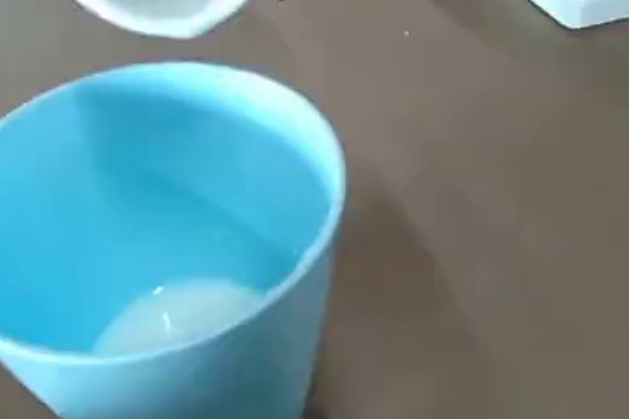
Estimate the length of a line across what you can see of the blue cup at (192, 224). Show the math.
Physical size ≈ 7.0 cm
Edge pixels: (38, 396), (305, 99)
Size in the image = √((305 - 38)² + (396 - 99)²) = 399 px
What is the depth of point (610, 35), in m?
0.276
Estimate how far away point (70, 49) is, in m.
0.316
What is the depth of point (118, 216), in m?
0.154
